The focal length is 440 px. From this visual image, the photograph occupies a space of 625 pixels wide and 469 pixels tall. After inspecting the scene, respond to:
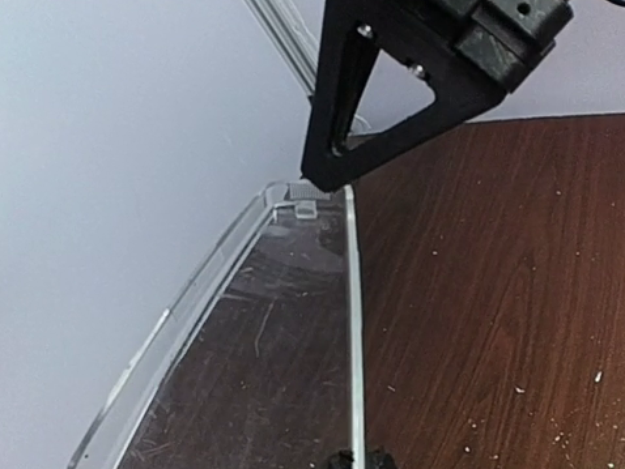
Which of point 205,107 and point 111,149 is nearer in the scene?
point 111,149

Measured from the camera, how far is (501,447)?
0.992ft

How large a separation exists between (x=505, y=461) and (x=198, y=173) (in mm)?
540

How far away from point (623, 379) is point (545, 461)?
0.092 meters

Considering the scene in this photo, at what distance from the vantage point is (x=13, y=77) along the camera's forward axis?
439 mm

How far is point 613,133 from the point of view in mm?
445

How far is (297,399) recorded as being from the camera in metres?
0.490

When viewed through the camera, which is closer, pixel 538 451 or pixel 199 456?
pixel 538 451

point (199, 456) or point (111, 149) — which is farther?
point (111, 149)

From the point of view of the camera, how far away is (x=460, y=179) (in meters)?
0.543

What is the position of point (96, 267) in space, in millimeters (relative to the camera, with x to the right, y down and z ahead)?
(-283, 40, 528)

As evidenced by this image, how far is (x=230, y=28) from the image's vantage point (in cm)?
66.0

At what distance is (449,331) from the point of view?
16.04 inches

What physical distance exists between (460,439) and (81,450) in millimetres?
509

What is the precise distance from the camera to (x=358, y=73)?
0.502 feet

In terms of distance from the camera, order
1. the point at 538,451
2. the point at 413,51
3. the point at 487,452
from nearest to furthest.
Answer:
the point at 413,51 < the point at 538,451 < the point at 487,452

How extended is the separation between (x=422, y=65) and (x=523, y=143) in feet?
1.563

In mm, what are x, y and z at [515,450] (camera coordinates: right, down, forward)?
(159, 172, 294)

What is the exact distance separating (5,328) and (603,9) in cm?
83.3

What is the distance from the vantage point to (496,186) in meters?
0.502

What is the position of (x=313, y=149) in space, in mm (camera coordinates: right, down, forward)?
(0, -32, 165)

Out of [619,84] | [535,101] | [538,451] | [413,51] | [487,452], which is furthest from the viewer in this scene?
[535,101]

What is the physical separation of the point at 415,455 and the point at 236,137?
20.68 inches
